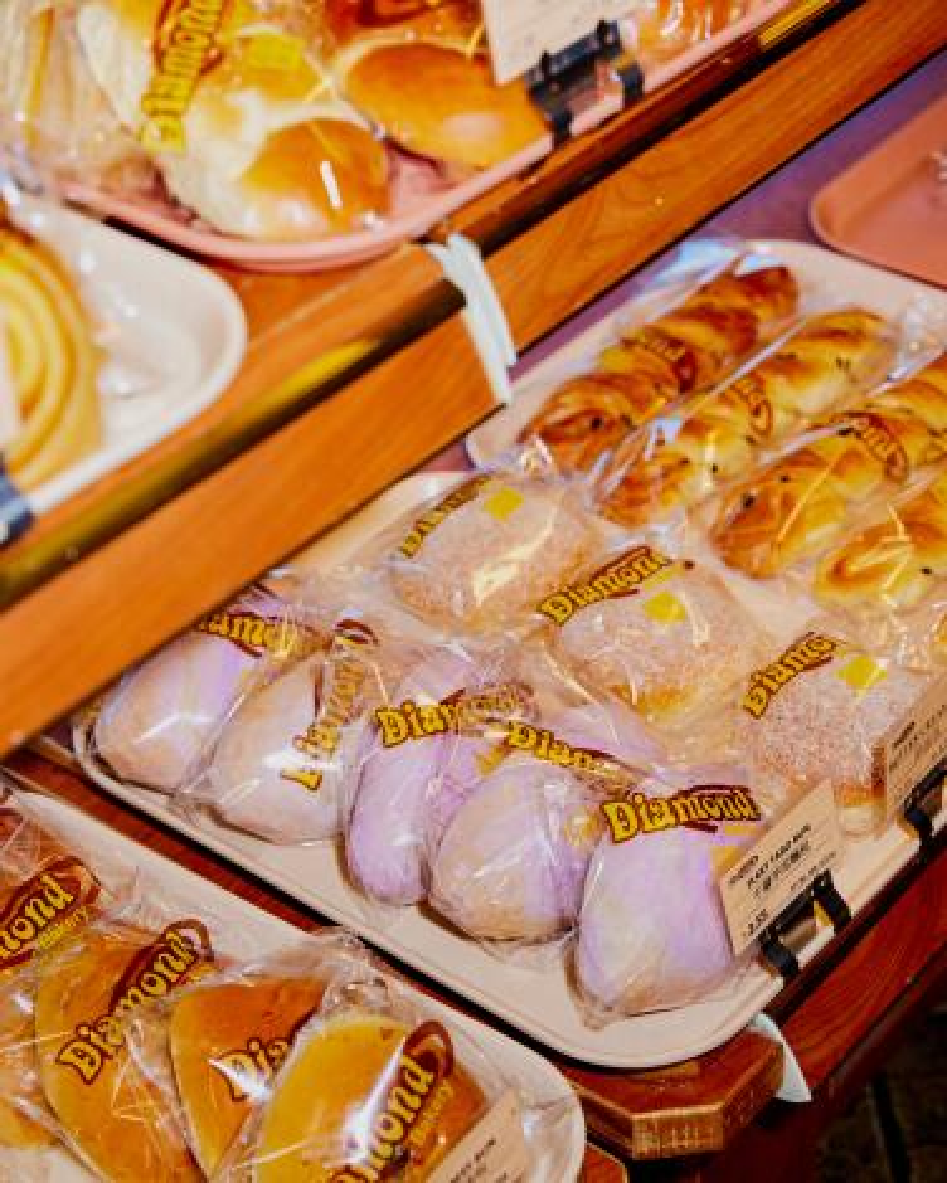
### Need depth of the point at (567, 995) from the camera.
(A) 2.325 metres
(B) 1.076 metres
B

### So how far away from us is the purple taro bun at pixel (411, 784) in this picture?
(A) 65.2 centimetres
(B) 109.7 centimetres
B

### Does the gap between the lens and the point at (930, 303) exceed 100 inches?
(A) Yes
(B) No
B

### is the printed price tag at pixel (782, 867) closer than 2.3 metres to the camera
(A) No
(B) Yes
B

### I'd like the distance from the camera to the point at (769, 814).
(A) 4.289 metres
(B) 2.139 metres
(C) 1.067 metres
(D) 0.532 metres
C

